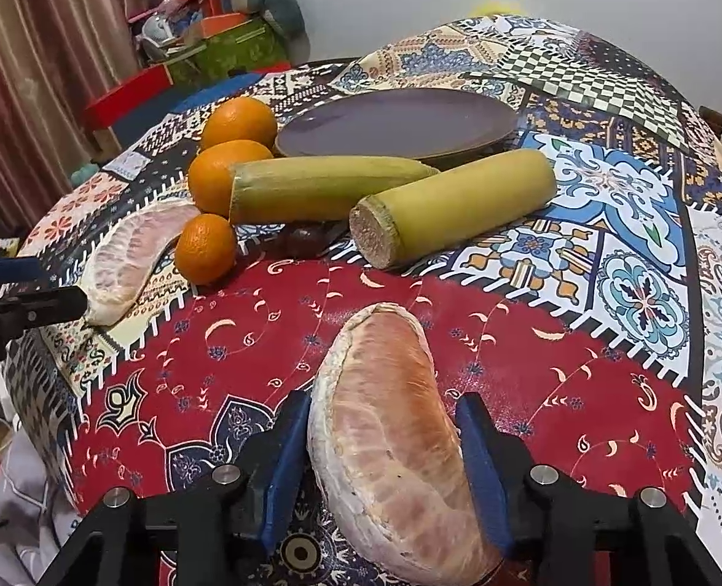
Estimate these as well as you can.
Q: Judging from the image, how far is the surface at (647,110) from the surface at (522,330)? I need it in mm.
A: 408 millimetres
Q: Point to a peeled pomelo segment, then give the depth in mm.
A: (392,445), 98 millimetres
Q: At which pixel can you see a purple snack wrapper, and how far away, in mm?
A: no purple snack wrapper visible
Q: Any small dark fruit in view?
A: yes
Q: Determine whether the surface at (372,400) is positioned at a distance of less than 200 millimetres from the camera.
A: yes
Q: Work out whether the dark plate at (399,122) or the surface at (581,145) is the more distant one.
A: the dark plate at (399,122)
